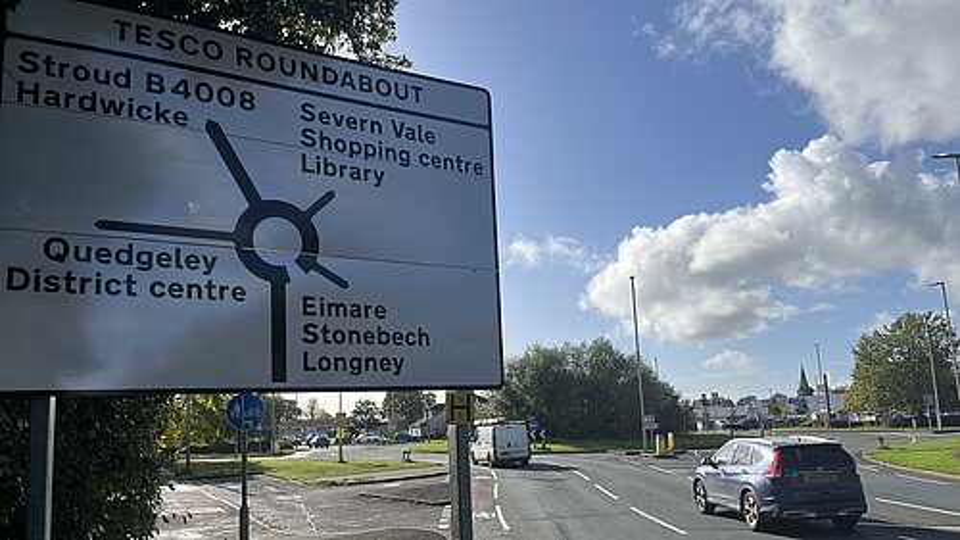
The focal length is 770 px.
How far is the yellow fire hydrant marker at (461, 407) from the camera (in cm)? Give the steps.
Edges: (459, 390), (459, 425)
Physical size parallel to the image plane ≈ 14.1 cm
Size in pixels = 425 − 390 = 35 px
Depth = focal length × physical size ÷ size in pixels = 770 × 14.1 ÷ 35 = 310.2 cm
